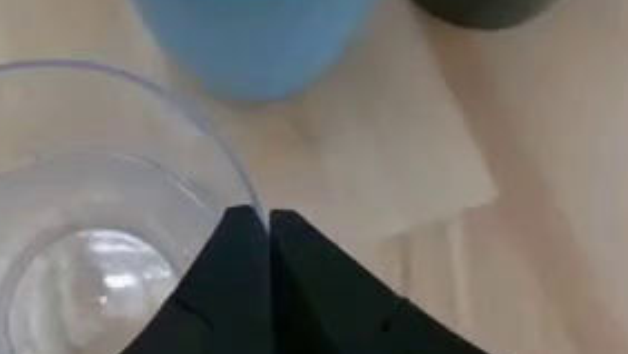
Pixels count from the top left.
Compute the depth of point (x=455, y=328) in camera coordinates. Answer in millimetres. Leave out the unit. 223
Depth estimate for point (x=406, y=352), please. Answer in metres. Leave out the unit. 0.068
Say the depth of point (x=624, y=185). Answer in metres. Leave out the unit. 0.239
